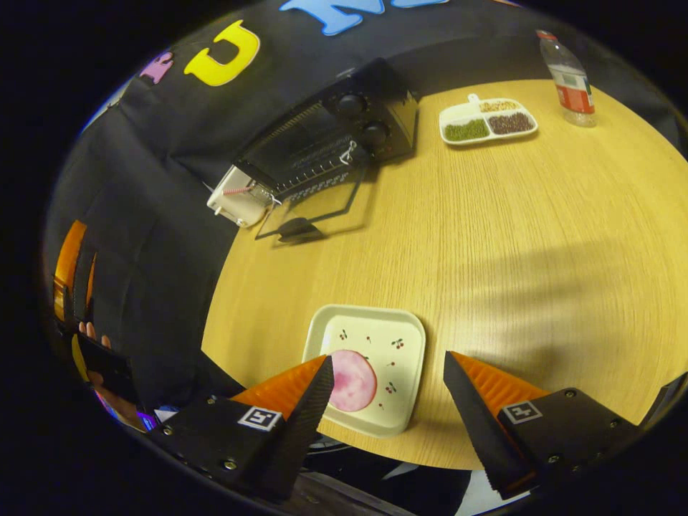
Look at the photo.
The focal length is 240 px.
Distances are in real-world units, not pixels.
How much distance lies between the spot at pixel (246, 315) and the spot at pixel (522, 341), point to point? 17.6 inches
Is the spot at pixel (246, 315) or the spot at pixel (522, 341) the nearer one? The spot at pixel (522, 341)
Check whether the spot at pixel (429, 435) lies at a greater depth than the spot at pixel (495, 104). True or false? False
At what distance from the camera does the spot at pixel (418, 133) appear? 13.7 inches
How far into the scene is the spot at pixel (208, 361), counting from the camera? 25.3 inches
camera to the spot at pixel (354, 297) distance pls 10.4 inches
